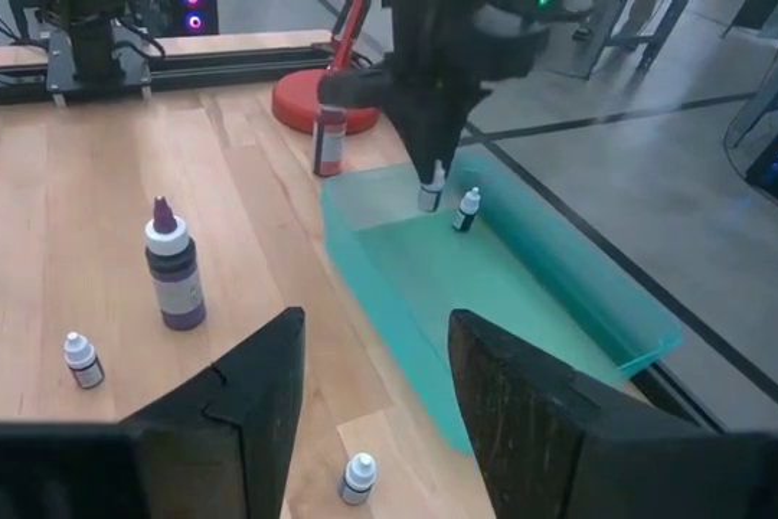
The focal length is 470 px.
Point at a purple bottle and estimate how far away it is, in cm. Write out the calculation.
Position in the image: (170, 245)
Opposite edges: (149, 267), (194, 260)
Size in the image = √((194 − 149)² + (267 − 260)²) = 46 px
Real size ≈ 3.1 cm
Distance = focal length × real size / size in the image = 470 × 3.1 / 46 = 31.7 cm
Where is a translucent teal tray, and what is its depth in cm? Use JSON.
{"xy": [519, 271], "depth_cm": 45.4}
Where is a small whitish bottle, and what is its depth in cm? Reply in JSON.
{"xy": [84, 365], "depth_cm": 31.5}
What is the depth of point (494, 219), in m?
0.483
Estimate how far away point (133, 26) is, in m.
0.655
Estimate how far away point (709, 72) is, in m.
3.189
